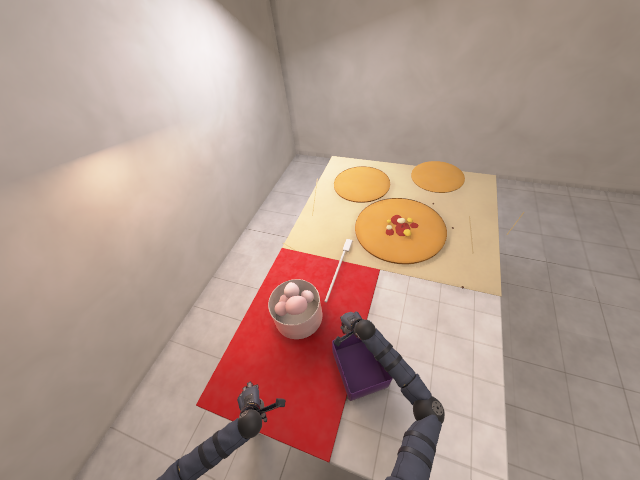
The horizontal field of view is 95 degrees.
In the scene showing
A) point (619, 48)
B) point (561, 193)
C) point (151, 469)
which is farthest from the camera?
point (561, 193)

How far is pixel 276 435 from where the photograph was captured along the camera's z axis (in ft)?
3.786

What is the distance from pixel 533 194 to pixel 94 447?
4044 millimetres

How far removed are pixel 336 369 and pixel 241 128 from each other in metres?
2.152

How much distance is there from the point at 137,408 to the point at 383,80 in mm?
3287

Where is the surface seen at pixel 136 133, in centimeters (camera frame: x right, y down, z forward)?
(-104.0, -60.4, 167.3)

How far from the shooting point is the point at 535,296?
7.246 feet

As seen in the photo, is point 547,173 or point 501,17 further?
point 547,173

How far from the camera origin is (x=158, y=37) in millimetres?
1687

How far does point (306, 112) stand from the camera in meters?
3.297

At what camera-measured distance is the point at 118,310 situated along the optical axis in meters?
1.784

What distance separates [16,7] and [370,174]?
1888 mm

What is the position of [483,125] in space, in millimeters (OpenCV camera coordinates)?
(1541, -1079, 2783)

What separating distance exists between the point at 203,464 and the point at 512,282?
237.1cm

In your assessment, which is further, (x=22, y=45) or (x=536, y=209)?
(x=536, y=209)

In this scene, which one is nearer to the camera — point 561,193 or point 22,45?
point 22,45

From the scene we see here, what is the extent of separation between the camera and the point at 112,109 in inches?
59.99

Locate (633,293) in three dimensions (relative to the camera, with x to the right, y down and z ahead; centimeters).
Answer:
(228.8, 39.0, 215.4)

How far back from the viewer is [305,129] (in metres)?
3.463

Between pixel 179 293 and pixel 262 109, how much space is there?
1840 mm

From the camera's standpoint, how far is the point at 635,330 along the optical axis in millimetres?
1984

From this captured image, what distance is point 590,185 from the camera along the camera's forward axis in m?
2.860

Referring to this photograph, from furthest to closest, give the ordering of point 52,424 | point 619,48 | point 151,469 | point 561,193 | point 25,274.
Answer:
point 561,193 > point 619,48 > point 151,469 > point 52,424 > point 25,274
